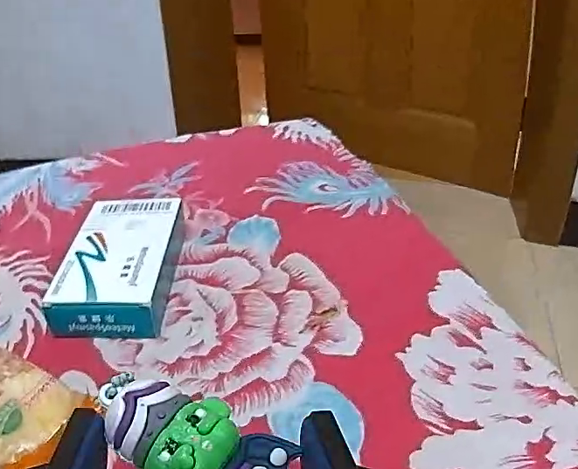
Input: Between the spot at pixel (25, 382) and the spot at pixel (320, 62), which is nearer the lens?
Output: the spot at pixel (25, 382)
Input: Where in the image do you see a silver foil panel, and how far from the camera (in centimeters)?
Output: There isn't a silver foil panel in this view.
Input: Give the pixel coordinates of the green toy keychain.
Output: (193, 451)
